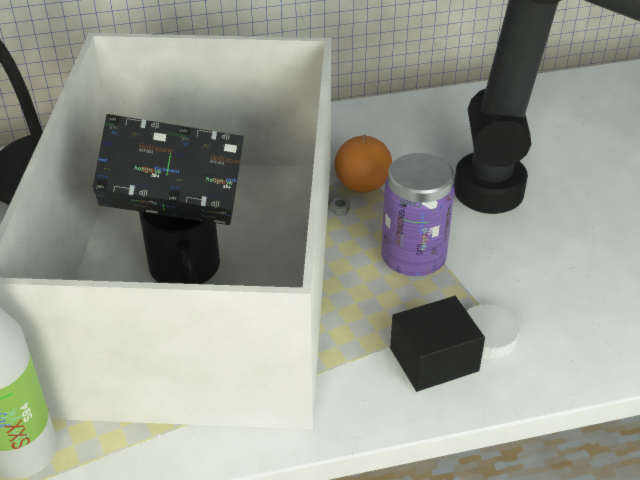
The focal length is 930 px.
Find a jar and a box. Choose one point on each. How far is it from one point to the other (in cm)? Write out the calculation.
Jar: pixel (417, 214), depth: about 90.2 cm
Box: pixel (436, 343), depth: about 83.3 cm
Difference across the image: about 11.7 cm
Depth difference = 90.2 - 83.3 = 6.9 cm
Total distance = sqrt(difference across the image^2 + depth difference^2) = sqrt(11.7^2 + 6.9^2) = 13.6 cm
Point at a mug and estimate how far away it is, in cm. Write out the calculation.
Position in the image: (180, 248)
Opposite edges: (145, 248), (218, 248)
Size in the image = 218 - 145 = 73 px
Real size: about 7.3 cm
Depth = focal length * real size / size in the image = 930 * 7.3 / 73 = 93.0 cm
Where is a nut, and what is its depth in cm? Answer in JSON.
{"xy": [340, 206], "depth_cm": 104.9}
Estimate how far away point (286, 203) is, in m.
1.049
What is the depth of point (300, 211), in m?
1.038
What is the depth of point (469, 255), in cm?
99.0
